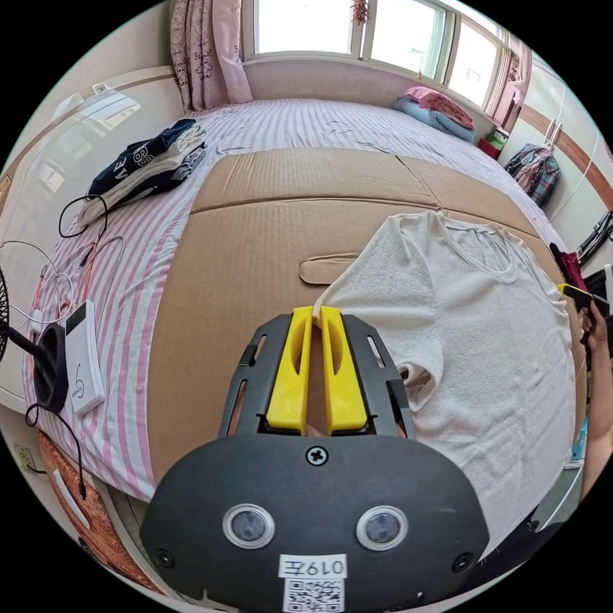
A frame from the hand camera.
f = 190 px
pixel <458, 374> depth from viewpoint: 8.6 in
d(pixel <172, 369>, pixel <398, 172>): 29.0 in
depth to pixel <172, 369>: 9.0 in
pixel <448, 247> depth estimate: 12.7 in
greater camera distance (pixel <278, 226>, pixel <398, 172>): pixel <398, 172>
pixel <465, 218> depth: 15.4 in
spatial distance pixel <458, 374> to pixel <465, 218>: 18.0 in
